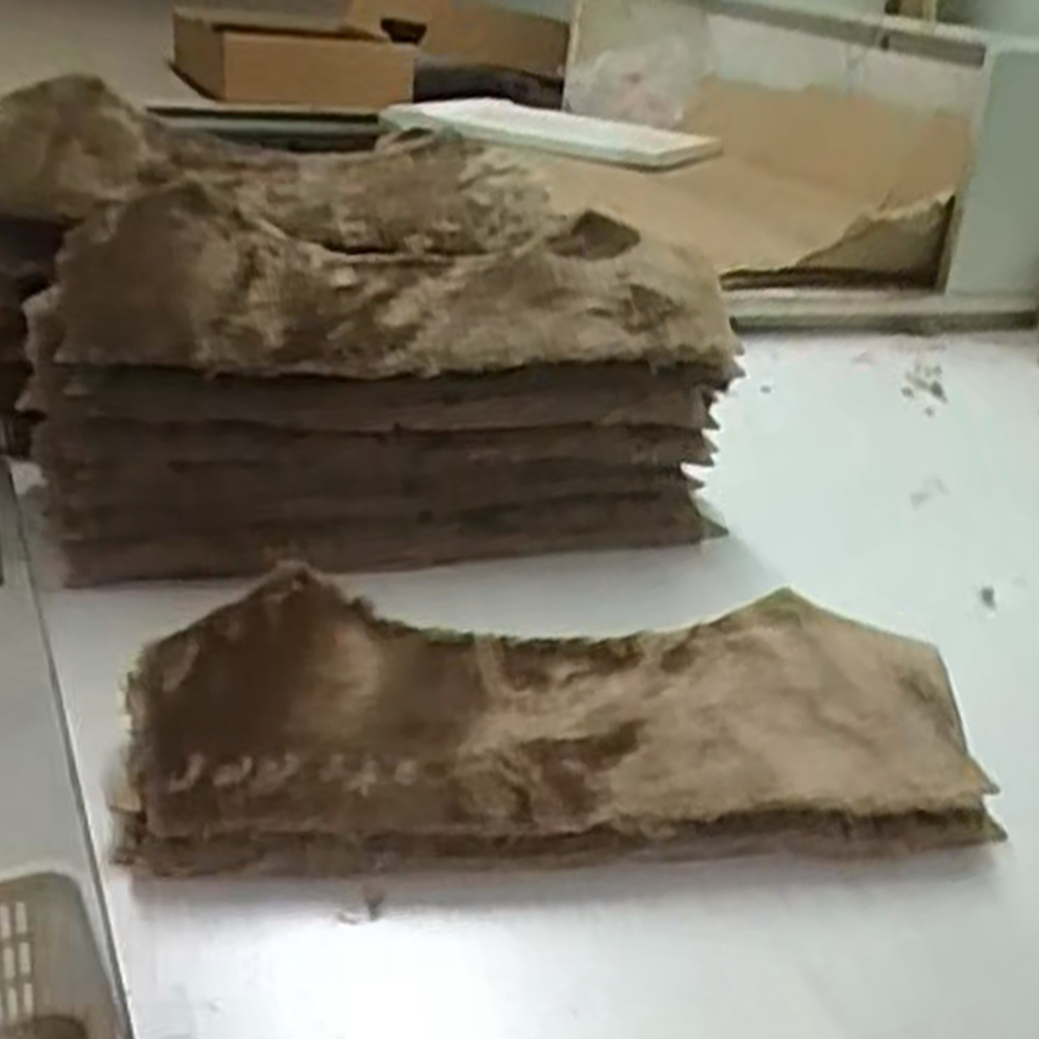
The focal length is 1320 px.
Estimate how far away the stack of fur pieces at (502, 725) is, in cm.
55.5
